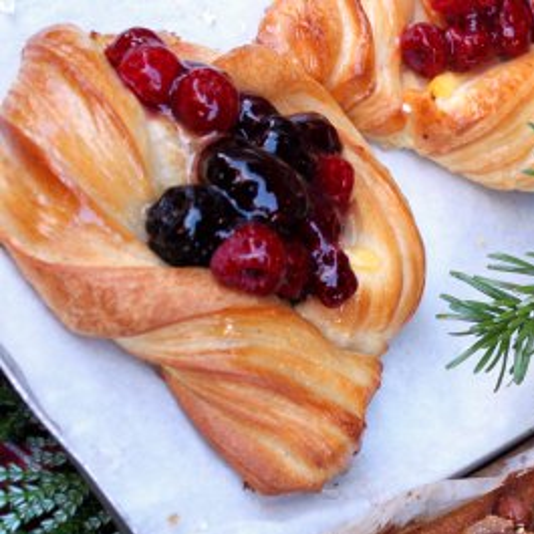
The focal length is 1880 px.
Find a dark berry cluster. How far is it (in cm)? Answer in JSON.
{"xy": [244, 182], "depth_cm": 49.3}
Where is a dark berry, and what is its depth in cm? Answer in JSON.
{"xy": [256, 184], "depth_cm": 49.3}
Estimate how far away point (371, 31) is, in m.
0.56
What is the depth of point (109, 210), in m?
0.49
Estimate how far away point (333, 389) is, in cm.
51.9
